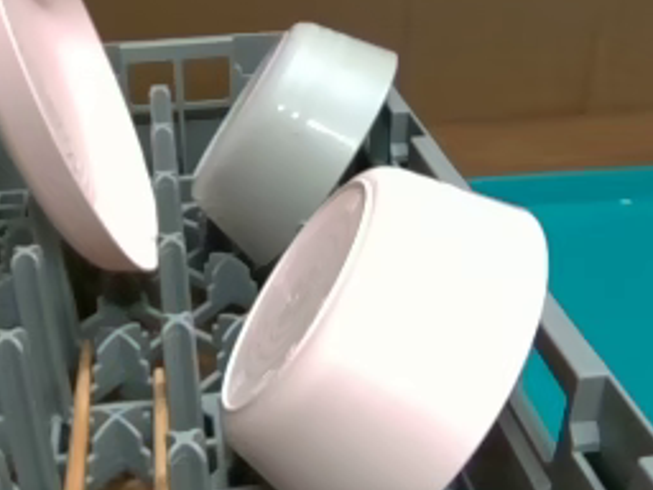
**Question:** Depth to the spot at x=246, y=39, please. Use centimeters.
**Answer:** Somewhere near 48.1 cm.

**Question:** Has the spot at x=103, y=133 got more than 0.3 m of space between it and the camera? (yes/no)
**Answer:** yes

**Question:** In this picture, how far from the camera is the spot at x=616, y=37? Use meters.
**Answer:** Estimated at 0.622 m.

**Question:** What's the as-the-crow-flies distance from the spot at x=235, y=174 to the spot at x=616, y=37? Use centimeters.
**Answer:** About 38.7 cm.

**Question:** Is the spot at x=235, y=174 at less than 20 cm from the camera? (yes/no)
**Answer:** no

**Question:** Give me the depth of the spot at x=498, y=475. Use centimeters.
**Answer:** I'd estimate 27.2 cm.

